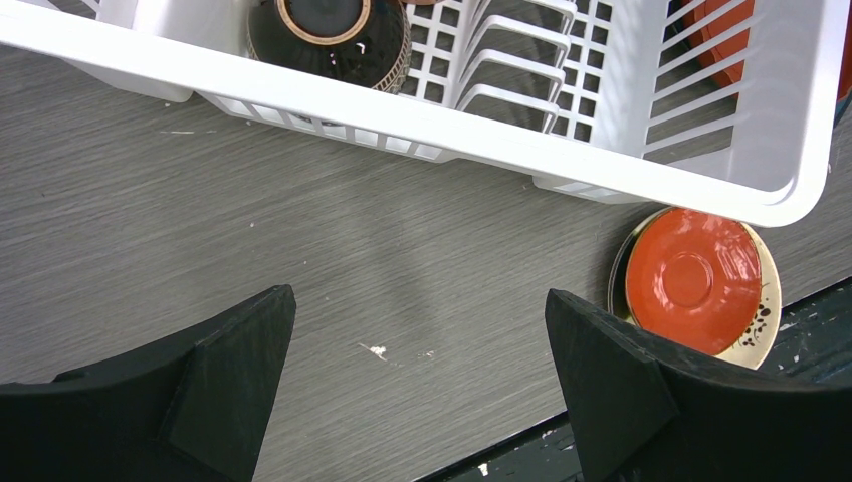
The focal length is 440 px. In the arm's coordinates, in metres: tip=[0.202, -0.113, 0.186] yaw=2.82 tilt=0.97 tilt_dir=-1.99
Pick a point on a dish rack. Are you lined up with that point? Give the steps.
Dish rack: at (646, 136)
Going straight down, the gripper lands at: (386, 288)
Offset right in the image: about 0.190 m
Offset up in the image: about 0.112 m
Image right, in the arm's axes = (cos(yaw), sin(yaw)) = (cos(2.82), sin(2.82)) = (-0.949, 0.316)
Image up, in the arm's axes = (-sin(yaw), cos(yaw)) = (-0.316, -0.949)
Move = offset right * image right + offset up * image up = 0.190 * (-0.949, 0.316) + 0.112 * (-0.316, -0.949) = (-0.216, -0.046) m
New position = tip + move = (0.202, -0.113) + (-0.216, -0.046) = (-0.014, -0.159) m
Distance to move = sqrt((-0.216)^2 + (-0.046)^2) = 0.221 m
Lined up (within 0.02 m)? 0.221 >= 0.02, so no
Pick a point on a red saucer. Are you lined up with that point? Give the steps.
Red saucer: at (693, 265)
Going straight down, the gripper lands at: (386, 288)
Offset right in the image: about 0.240 m
Offset up in the image: about 0.017 m
Image right, in the arm's axes = (cos(yaw), sin(yaw)) = (cos(2.82), sin(2.82)) = (-0.949, 0.316)
Image up, in the arm's axes = (-sin(yaw), cos(yaw)) = (-0.316, -0.949)
Move = offset right * image right + offset up * image up = 0.240 * (-0.949, 0.316) + 0.017 * (-0.316, -0.949) = (-0.233, 0.060) m
New position = tip + move = (0.202, -0.113) + (-0.233, 0.060) = (-0.031, -0.053) m
Distance to move = sqrt((-0.233)^2 + 0.060^2) = 0.241 m
Lined up (within 0.02 m)? 0.241 >= 0.02, so no
